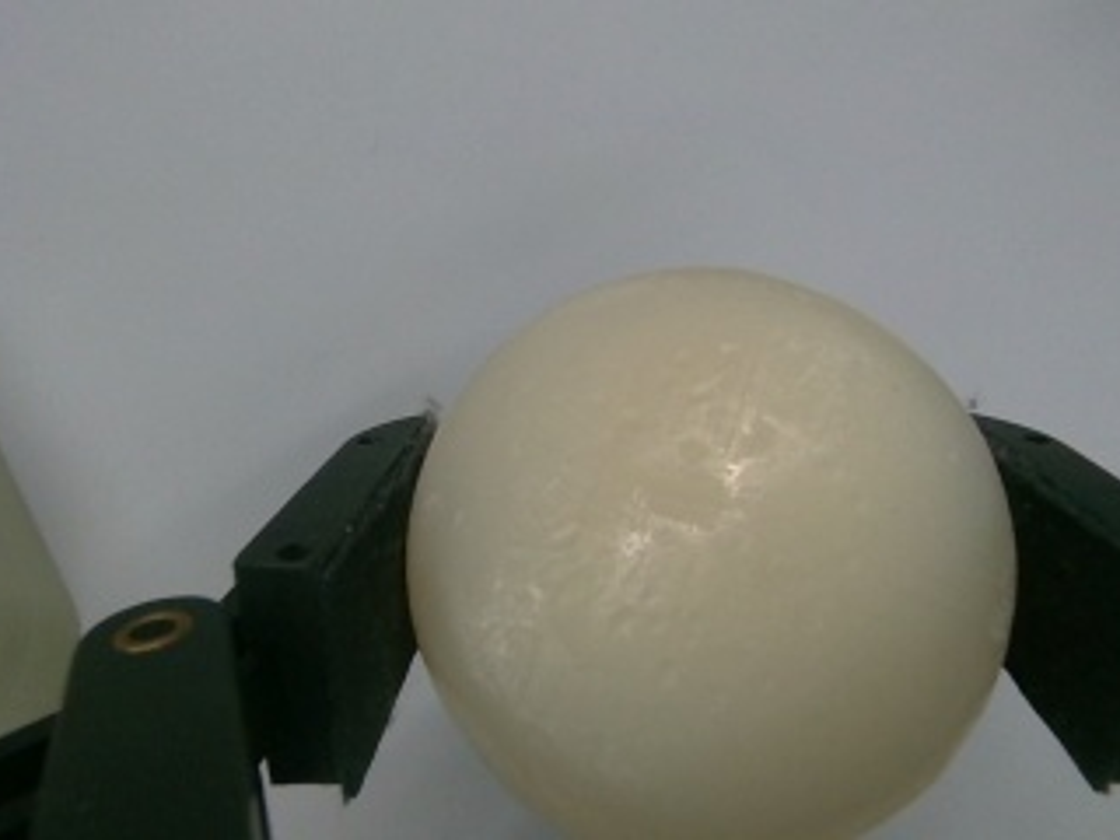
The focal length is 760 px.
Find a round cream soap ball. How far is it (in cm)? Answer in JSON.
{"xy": [712, 547], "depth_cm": 7.0}
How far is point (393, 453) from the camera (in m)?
0.09
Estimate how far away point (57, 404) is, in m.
0.18
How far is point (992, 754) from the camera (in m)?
0.14
